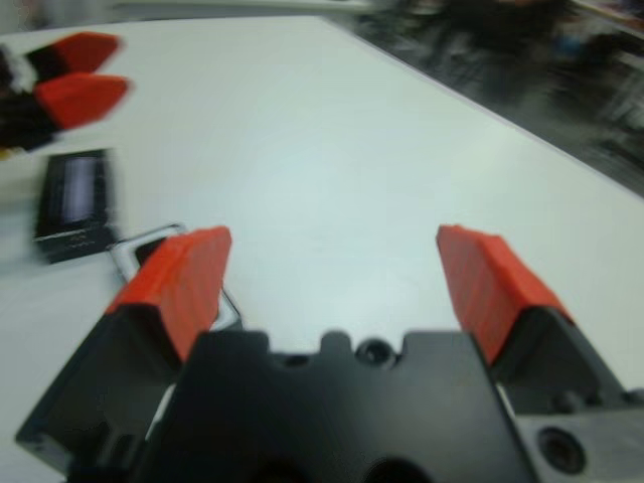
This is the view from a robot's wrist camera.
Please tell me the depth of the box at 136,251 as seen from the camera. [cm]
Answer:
21.3
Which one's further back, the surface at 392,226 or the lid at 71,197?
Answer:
surface at 392,226
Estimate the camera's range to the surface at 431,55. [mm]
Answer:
2498
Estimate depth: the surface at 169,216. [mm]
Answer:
264
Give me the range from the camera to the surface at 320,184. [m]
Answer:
0.333
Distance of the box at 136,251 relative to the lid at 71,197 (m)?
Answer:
0.074
